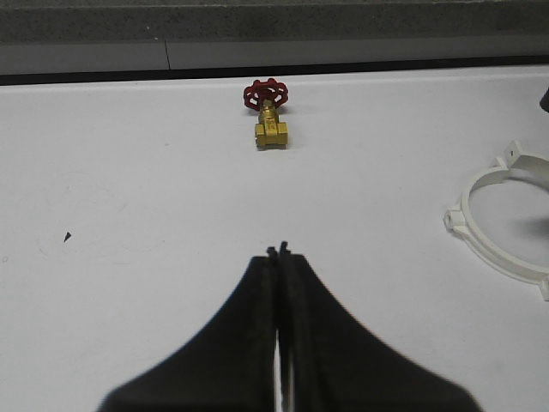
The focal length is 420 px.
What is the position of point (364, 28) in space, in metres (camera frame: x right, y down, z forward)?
(0.107, -0.188, 0.504)

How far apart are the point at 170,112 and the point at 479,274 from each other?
367 mm

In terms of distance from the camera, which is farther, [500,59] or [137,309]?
[500,59]

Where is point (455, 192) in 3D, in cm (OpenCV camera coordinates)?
(18.3, 0.6, 43.1)

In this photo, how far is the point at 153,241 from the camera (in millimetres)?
383

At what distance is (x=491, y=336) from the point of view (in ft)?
1.101

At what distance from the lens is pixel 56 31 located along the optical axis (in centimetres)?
46.8

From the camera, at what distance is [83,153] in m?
0.450

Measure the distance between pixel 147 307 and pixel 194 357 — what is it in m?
0.297

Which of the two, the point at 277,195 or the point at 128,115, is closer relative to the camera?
the point at 277,195

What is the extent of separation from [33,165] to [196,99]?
191mm

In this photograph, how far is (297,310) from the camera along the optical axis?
0.087 metres

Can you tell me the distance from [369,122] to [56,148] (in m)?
0.349

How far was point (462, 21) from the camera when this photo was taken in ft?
1.672

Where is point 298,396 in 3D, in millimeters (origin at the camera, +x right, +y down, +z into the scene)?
(4, 35, 70)

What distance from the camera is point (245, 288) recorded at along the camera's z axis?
3.94 inches

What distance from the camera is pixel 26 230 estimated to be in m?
0.386

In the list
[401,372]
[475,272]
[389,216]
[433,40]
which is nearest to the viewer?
[401,372]

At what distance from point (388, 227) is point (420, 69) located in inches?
10.81

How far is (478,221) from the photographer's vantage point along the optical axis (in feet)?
1.336

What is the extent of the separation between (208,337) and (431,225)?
365 millimetres

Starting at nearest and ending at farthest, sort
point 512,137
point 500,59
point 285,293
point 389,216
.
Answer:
point 285,293 < point 389,216 < point 512,137 < point 500,59

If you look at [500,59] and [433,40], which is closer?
[433,40]
